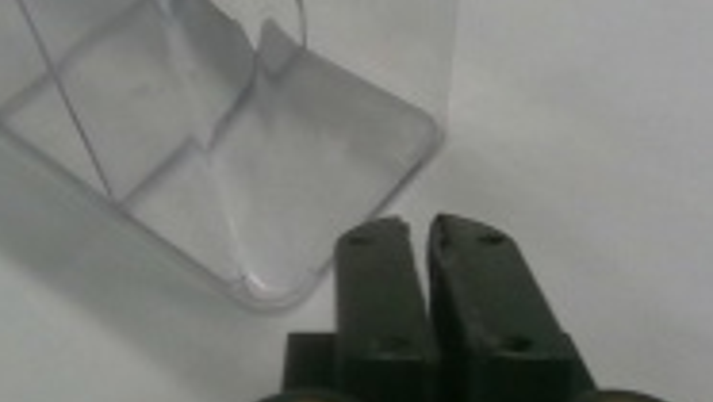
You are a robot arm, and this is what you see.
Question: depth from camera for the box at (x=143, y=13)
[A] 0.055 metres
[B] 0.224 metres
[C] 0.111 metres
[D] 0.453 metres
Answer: C

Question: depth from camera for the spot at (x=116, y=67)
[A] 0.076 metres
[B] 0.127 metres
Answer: B

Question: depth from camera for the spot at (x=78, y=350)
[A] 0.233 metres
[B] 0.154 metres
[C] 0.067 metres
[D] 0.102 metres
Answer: B

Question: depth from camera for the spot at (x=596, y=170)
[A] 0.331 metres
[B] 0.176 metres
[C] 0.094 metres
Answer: B

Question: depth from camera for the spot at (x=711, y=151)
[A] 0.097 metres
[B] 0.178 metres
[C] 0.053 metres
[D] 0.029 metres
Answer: B

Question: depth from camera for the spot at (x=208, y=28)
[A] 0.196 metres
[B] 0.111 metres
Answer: B

